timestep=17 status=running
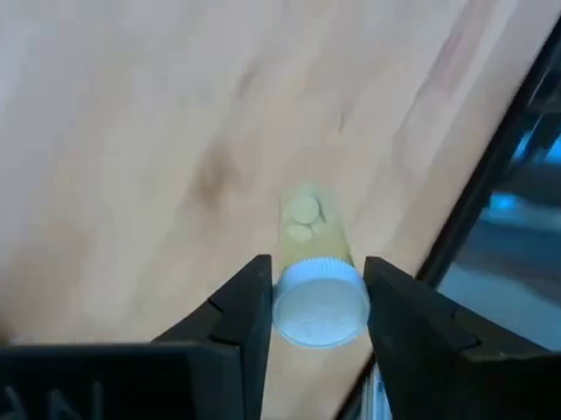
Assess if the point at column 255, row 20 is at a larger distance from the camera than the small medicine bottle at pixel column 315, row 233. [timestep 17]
yes
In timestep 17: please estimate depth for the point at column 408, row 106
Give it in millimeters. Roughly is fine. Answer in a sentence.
The picture puts the point at column 408, row 106 at a depth of 342 mm.
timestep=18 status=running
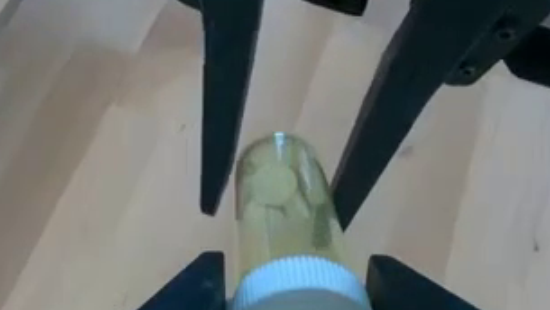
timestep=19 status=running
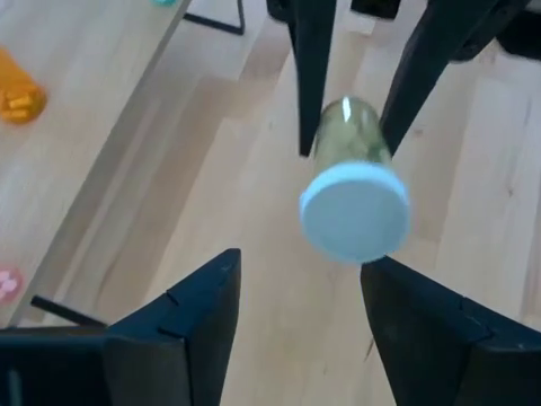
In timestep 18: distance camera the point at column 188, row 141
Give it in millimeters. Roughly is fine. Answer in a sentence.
Along the camera's viewing axis, the point at column 188, row 141 is 450 mm out.
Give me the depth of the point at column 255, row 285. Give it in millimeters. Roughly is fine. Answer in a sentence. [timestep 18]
Seen from the camera, the point at column 255, row 285 lies at a depth of 98 mm.
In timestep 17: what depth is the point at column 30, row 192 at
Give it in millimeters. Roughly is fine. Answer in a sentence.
Judging by eye, the point at column 30, row 192 is 280 mm from the camera.
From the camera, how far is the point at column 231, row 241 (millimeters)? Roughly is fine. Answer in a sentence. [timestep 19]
Relative to the camera, the point at column 231, row 241 sits at a depth of 403 mm.
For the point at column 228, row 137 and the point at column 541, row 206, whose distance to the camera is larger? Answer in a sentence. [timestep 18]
Checking the point at column 228, row 137 against the point at column 541, row 206, the farther from the camera turns out to be the point at column 541, row 206.
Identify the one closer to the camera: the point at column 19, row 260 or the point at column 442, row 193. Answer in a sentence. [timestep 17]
Comparing the point at column 19, row 260 with the point at column 442, row 193, the nearer to the camera is the point at column 19, row 260.
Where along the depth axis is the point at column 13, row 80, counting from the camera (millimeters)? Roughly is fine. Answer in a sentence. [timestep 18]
Measured from the camera, the point at column 13, row 80 is 451 mm away.
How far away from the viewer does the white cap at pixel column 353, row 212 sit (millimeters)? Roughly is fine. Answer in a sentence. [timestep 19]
The range from the camera to the white cap at pixel column 353, row 212 is 87 mm.
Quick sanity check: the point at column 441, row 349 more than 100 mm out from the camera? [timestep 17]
no
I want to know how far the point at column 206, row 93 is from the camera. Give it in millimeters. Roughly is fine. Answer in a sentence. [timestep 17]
The depth of the point at column 206, row 93 is 298 mm.
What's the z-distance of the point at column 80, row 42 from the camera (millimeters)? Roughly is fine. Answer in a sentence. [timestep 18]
Relative to the camera, the point at column 80, row 42 sits at a depth of 474 mm.
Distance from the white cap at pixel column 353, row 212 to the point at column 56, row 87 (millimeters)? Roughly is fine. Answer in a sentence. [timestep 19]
The distance separating the point at column 56, row 87 and the white cap at pixel column 353, row 212 is roughly 301 mm.
